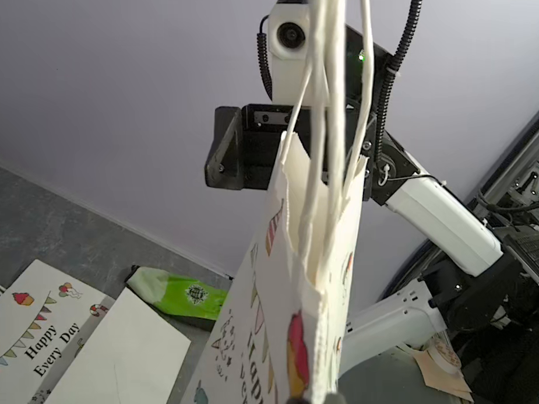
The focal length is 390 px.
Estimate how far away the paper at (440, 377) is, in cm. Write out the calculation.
Actual size ~ 17.1 cm
Edge pixels: (416, 362), (472, 397)
Size in the image = sqrt((472 - 416)**2 + (397 - 362)**2) = 66 px
Distance = focal length * actual size / size in the image = 390 * 17.1 / 66 = 101.0 cm
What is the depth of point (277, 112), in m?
0.304
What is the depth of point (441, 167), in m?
0.785
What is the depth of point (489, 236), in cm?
48.7
